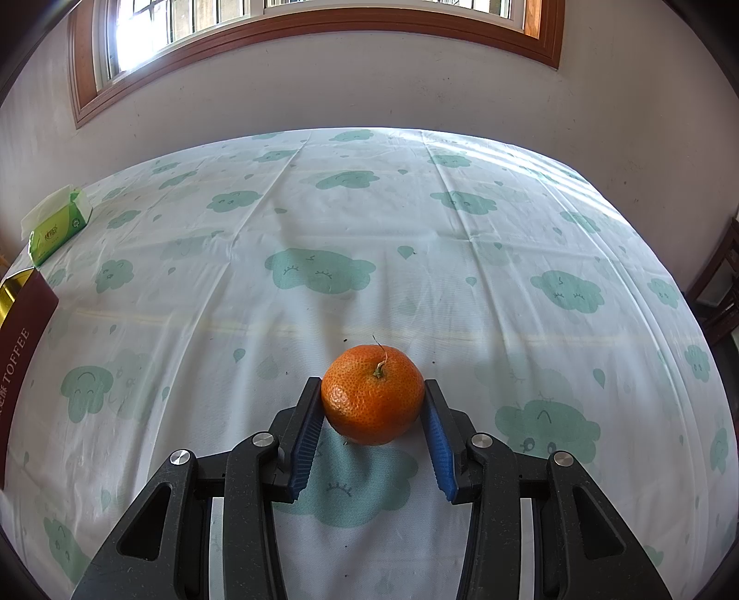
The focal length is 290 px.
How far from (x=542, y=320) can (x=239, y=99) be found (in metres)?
0.793

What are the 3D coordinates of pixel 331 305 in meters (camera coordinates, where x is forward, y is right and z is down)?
(0.162, -0.022, -0.004)

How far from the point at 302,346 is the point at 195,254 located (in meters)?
0.134

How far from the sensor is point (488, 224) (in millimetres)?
225

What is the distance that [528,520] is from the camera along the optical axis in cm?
8.6

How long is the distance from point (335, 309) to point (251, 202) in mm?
165

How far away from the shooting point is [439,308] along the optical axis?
16.2cm

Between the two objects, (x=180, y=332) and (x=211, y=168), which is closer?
(x=180, y=332)

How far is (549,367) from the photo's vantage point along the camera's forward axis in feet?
0.447

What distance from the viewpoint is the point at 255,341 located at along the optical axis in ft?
0.475

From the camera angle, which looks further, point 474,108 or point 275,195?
point 474,108

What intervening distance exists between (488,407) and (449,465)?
6.3 centimetres

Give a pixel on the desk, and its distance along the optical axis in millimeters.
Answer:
[369, 208], 233 millimeters

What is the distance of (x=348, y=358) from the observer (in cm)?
10.9

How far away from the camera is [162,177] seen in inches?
13.05

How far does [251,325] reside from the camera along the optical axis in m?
0.151

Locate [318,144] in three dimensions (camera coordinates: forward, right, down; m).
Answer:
(0.360, -0.076, -0.247)

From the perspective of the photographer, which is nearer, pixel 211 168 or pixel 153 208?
pixel 153 208
